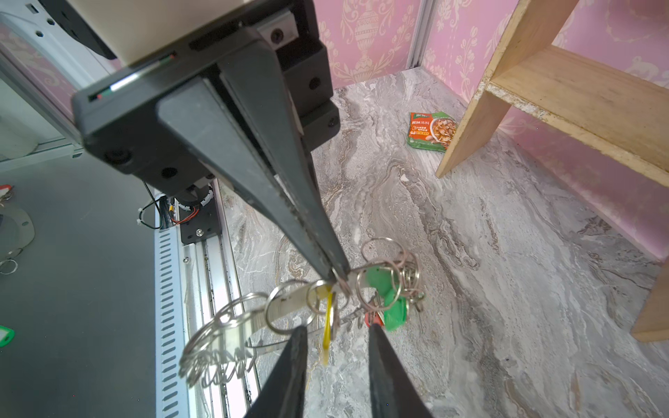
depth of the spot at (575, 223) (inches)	19
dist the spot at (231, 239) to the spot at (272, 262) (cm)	10
